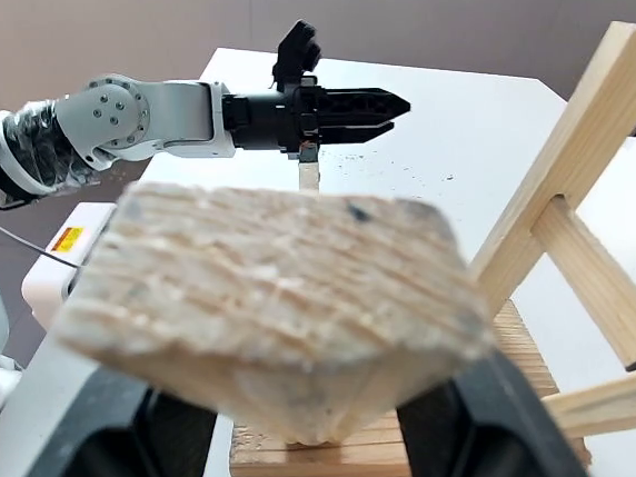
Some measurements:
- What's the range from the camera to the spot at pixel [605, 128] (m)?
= 0.174
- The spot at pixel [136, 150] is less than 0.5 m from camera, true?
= Yes.
